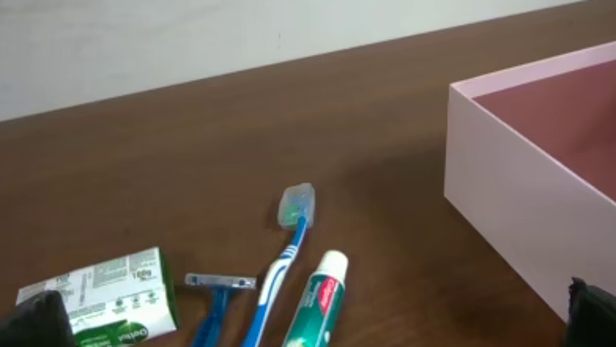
Prompt: If the camera turned toward the green-and-white soap packet @ (109, 300) and badly overshot, from which edge of the view would the green-and-white soap packet @ (109, 300) leave, right or left?
Response: right

Prompt: After turning this image a quarter turn clockwise, is the green toothpaste tube below or above the green-and-white soap packet @ (109, 300)?
Response: below

